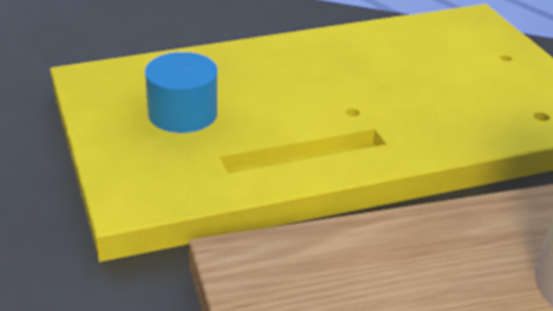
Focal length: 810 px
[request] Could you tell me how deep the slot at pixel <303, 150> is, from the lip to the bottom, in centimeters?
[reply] 0.5 centimetres
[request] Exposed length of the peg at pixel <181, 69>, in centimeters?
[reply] 1.6 centimetres
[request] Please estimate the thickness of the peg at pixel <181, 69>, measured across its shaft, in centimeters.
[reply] 2.3 centimetres
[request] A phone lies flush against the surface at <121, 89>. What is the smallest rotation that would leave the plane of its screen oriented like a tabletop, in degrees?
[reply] 0°
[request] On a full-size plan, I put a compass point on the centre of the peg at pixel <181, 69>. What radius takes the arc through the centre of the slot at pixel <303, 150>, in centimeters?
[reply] 4.3 centimetres
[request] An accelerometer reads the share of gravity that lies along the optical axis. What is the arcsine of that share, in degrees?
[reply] 36°
